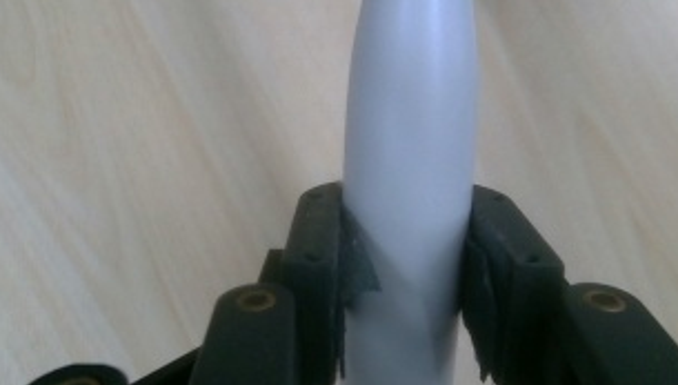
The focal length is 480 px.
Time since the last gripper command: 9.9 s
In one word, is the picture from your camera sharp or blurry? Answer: Blurry
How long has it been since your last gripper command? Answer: 9.9 s
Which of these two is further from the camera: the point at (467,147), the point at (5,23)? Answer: point at (5,23)
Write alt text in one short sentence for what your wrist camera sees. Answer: A smooth, pale tapered object sits between two black gripper fingers above a light wood-grain surface.
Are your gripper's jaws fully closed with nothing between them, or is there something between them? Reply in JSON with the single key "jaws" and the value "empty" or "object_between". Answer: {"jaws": "object_between"}
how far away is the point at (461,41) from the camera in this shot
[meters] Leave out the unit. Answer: 0.08
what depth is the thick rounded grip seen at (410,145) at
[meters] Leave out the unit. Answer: 0.08
